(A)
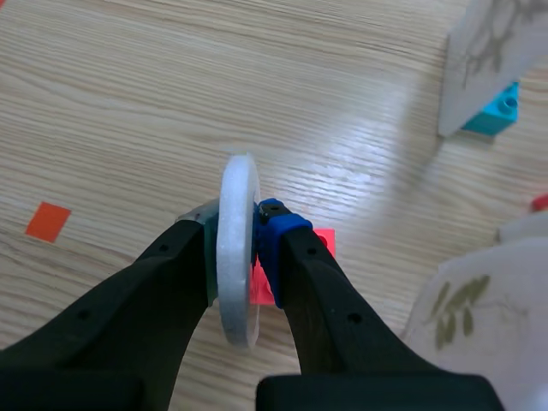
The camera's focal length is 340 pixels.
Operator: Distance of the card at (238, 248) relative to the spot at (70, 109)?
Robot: I get 7.4 inches.
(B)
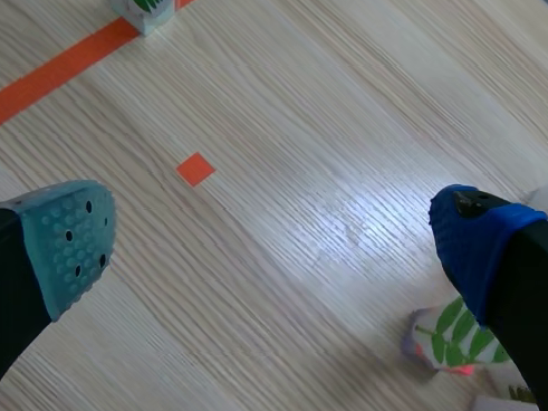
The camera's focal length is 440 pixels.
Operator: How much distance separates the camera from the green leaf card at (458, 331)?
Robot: That's 10.0 inches.
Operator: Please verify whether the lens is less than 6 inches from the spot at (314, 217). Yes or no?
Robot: No
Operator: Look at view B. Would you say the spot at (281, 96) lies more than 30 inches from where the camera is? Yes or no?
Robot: No
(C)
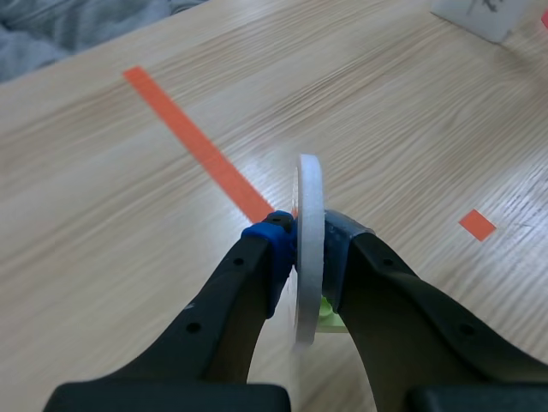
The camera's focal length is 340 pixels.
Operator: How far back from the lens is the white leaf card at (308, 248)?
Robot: 4.7 inches or so.
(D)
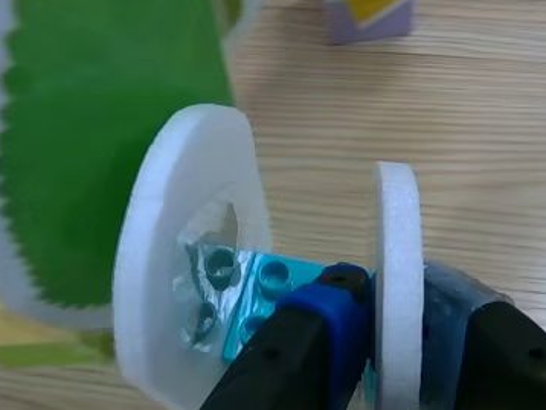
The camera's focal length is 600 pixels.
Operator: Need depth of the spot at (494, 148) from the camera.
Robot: Depth: 7.7 inches.
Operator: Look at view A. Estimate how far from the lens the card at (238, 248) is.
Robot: I'd estimate 3.5 inches.
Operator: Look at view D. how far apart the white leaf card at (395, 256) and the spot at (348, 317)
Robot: It's about 0.8 inches.
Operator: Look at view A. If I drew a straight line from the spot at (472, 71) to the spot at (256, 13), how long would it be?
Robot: Somewhere around 5.9 inches.
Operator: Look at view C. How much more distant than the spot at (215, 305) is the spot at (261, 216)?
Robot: 6.0 inches more distance.
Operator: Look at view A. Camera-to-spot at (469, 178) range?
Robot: Roughly 8.2 inches.
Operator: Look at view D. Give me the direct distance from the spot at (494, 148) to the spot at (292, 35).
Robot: Best guess: 3.6 inches.
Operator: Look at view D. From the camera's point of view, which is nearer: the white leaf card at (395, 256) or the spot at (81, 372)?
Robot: It's the white leaf card at (395, 256).
